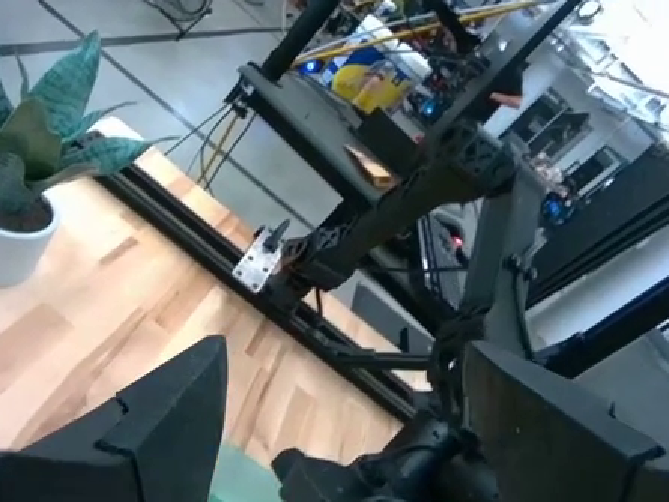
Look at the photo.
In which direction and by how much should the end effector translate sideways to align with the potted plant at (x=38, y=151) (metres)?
My estimate is 0.243 metres left.

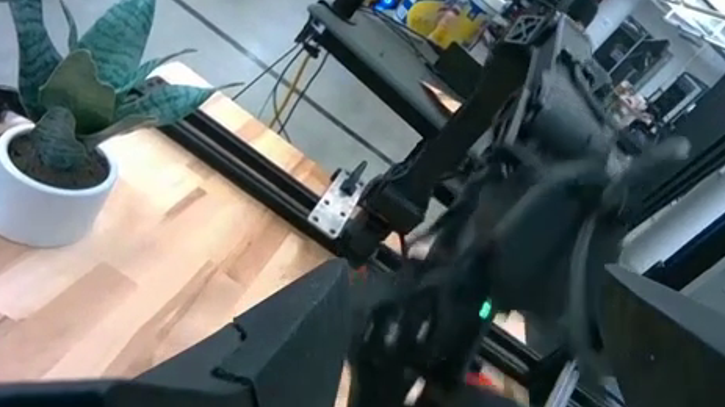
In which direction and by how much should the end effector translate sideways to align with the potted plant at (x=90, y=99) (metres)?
My estimate is 0.281 metres left.

